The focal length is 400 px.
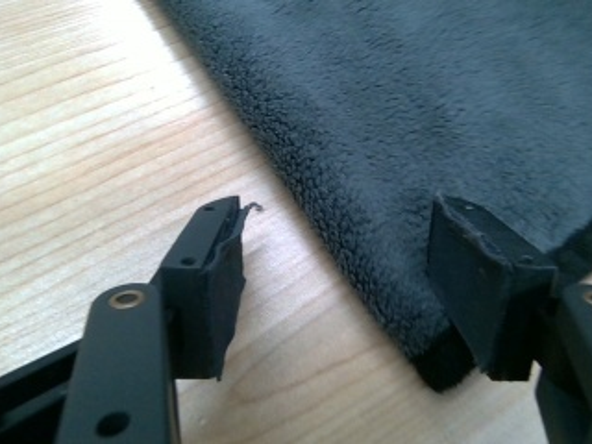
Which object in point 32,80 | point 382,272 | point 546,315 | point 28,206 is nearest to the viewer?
point 546,315

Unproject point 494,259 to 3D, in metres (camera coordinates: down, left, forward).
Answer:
(0.007, -0.034, 0.069)

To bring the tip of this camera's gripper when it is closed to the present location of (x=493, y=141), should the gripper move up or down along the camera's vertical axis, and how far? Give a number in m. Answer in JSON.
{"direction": "up", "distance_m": 0.025}

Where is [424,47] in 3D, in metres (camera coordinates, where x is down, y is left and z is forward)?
(-0.059, -0.044, 0.136)

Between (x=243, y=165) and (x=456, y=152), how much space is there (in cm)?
6.3

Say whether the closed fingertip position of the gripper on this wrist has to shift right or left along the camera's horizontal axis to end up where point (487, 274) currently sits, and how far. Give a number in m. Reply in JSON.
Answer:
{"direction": "right", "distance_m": 0.024}

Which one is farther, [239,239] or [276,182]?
[276,182]

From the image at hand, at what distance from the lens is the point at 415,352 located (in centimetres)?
9.7

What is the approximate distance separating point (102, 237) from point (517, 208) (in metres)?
0.114

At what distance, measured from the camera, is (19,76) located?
13.9cm

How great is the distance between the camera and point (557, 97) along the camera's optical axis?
0.419ft

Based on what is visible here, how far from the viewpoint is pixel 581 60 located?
138mm

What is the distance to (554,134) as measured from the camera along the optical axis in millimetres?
119

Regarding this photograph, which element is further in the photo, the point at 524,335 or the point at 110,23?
the point at 110,23

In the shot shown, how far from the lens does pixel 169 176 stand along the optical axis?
12.5 cm

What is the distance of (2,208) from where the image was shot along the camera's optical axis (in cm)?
11.8

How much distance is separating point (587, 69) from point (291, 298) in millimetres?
127

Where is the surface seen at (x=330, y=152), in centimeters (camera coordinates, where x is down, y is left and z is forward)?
(-1.9, -0.9, 10.8)

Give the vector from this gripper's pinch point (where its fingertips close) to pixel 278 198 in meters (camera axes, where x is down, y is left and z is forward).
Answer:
(-0.009, 0.015, 0.011)

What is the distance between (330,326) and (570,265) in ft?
0.201

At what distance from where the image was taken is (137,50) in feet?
0.481

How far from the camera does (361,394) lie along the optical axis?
0.328ft

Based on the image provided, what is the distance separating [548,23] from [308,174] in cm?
11.1

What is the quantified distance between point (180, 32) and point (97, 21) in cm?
3.3

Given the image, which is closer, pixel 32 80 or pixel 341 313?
pixel 341 313

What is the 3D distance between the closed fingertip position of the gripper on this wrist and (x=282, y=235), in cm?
1.5

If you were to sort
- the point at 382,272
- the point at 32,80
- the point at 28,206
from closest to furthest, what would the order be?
the point at 382,272 < the point at 28,206 < the point at 32,80
